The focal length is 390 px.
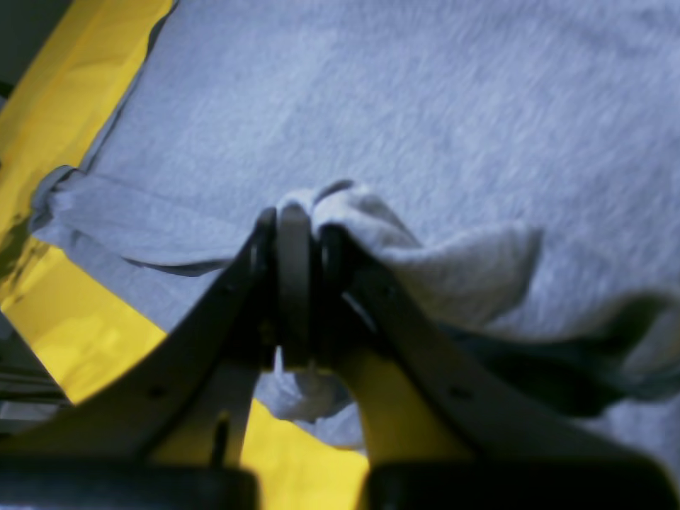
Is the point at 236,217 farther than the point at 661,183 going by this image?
Yes

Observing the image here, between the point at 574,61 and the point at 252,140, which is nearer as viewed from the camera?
the point at 574,61

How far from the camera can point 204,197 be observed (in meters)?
0.35

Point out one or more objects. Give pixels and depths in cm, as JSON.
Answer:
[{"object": "shirt", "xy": [451, 106], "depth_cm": 26.9}]

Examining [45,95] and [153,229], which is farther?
[45,95]

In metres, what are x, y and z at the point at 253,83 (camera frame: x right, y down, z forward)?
(-0.087, -0.172, 0.382)

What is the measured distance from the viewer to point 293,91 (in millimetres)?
347

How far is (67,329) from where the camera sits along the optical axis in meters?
0.37

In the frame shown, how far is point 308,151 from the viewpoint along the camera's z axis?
31.1cm

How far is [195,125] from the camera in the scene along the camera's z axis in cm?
39.9

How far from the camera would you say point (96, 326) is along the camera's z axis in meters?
0.35

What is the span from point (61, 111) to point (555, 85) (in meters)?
0.72

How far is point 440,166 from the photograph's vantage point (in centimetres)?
25.5

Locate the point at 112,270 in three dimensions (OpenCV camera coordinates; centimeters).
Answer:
(-23.2, 1.6, 37.6)

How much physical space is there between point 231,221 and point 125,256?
13.3 cm

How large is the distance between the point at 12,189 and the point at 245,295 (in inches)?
28.60

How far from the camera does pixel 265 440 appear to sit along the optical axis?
0.24 m

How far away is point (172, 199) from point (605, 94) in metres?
0.34
